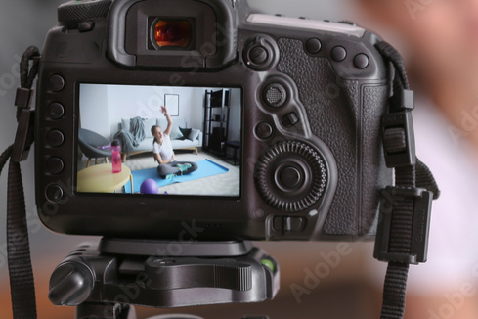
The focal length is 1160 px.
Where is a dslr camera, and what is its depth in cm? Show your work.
Position in the image: (216, 113)
Endpoints: (37, 92), (410, 145)
Span in pixels = √((410 − 37)² + (145 − 92)²) = 377 px
Physical span ≈ 15.5 cm
Distance from the camera = focal length × physical span / span in pixels = 1160 × 15.5 / 377 = 47.7 cm
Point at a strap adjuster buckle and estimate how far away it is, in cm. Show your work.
Position in the image: (404, 225)
Endpoints: (398, 261), (410, 187)
Span in pixels = √((410 − 398)² + (261 − 187)²) = 75 px
Physical span ≈ 3.1 cm
Distance from the camera = focal length × physical span / span in pixels = 1160 × 3.1 / 75 = 47.9 cm
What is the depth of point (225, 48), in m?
0.47
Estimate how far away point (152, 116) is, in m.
0.47
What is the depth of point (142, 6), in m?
0.48
